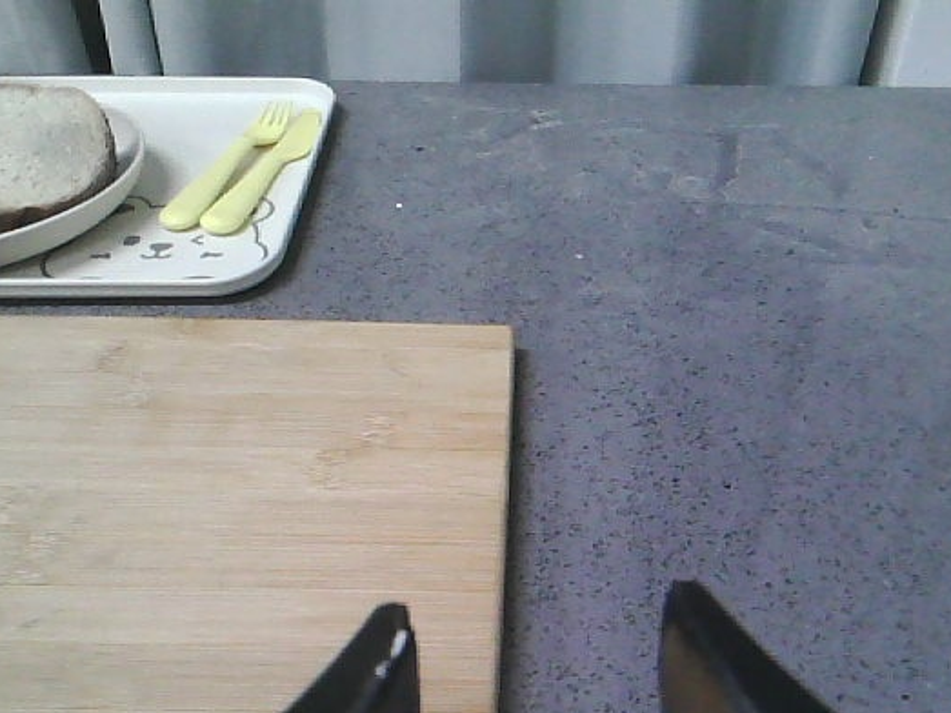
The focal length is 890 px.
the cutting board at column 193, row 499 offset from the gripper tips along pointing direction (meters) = 0.197
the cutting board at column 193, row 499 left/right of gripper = left
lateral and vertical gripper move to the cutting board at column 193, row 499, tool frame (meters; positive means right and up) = [-0.126, -0.072]
